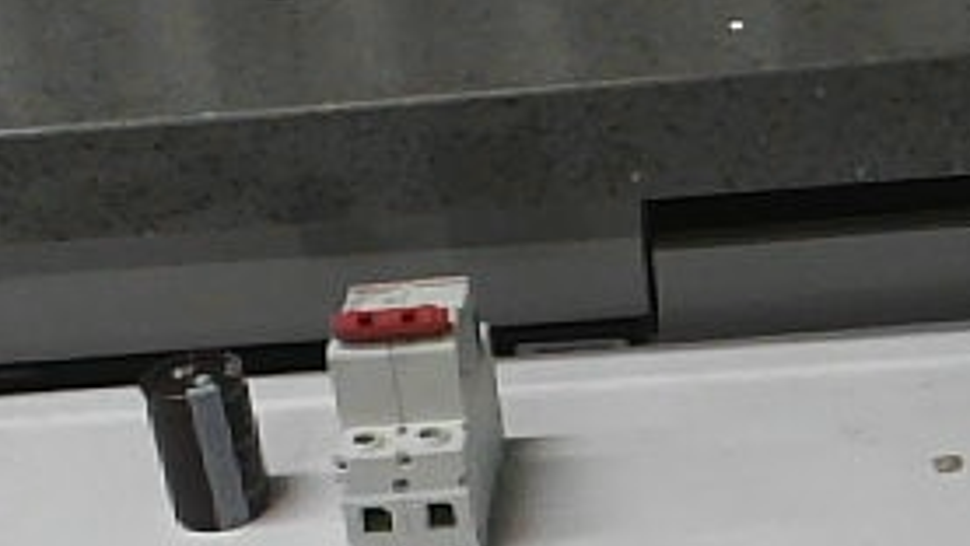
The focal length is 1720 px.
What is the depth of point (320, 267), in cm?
58.2
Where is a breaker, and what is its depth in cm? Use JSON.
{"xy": [411, 365], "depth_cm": 45.3}
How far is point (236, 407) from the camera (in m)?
0.495
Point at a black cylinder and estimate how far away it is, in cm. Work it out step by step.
Pixel: (201, 393)
Edges: (186, 357), (231, 527)
Size in pixels = √((231 - 186)² + (527 - 357)²) = 176 px
Physical size ≈ 5.1 cm
Distance from the camera = focal length · physical size / size in pixels = 1720 · 5.1 / 176 = 49.8 cm
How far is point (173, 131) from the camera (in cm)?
54.6
